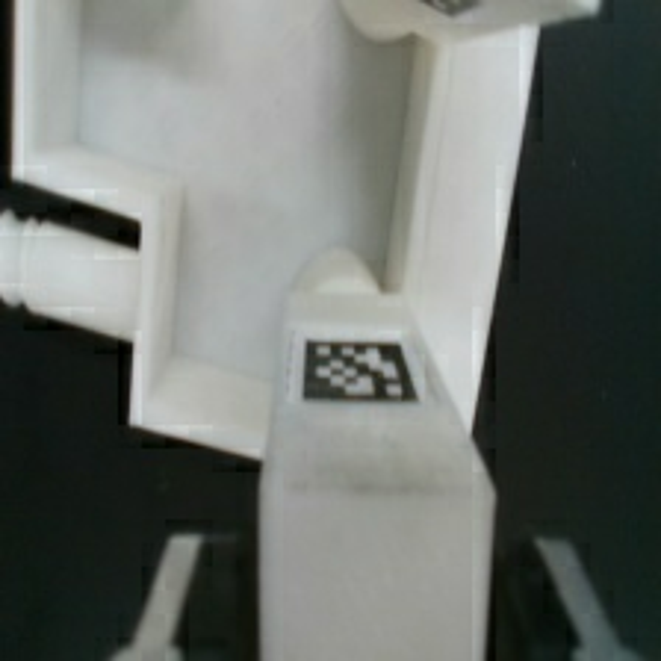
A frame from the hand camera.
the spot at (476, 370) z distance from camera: 0.128 m
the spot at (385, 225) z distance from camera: 0.148 m
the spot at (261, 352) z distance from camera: 0.152 m
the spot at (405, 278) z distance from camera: 0.125 m
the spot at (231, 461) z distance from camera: 0.158 m
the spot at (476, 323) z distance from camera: 0.126 m
